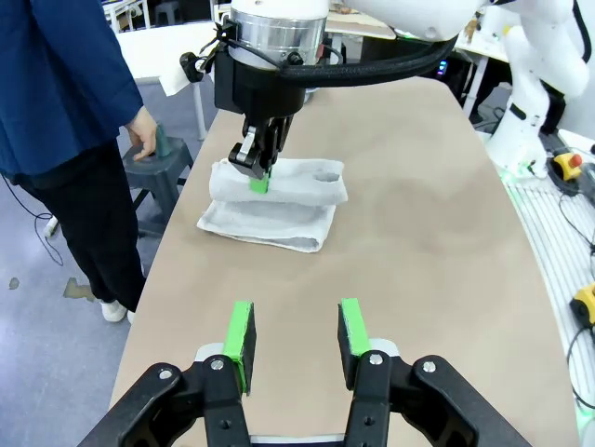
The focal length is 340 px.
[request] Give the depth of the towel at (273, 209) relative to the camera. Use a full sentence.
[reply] The camera is separated from the towel at (273, 209) by 0.515 meters.
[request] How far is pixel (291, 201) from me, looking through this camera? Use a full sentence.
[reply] Along the camera's viewing axis, pixel (291, 201) is 0.490 meters out.
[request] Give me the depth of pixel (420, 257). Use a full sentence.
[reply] The distance from the camera to pixel (420, 257) is 0.464 meters.
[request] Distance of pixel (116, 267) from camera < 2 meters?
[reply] Yes.
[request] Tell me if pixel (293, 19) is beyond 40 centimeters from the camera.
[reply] No.
